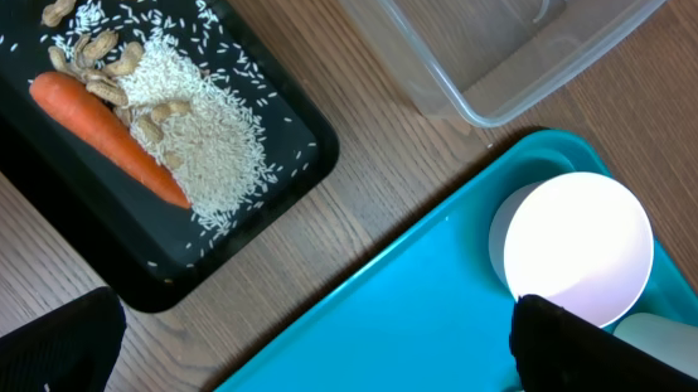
Which direction, right or left, would a robot push the cup to get it to the black tray seen at (117,223)? -> left
Would the carrot be narrow enough for fingers opened to 10 millimeters? (Y/N) -> N
The cup doesn't move. Which way, right or left, does the carrot need to travel in the image to reach it? -> right
Is the cup down or up from the carrot as it appears in the image? -> down
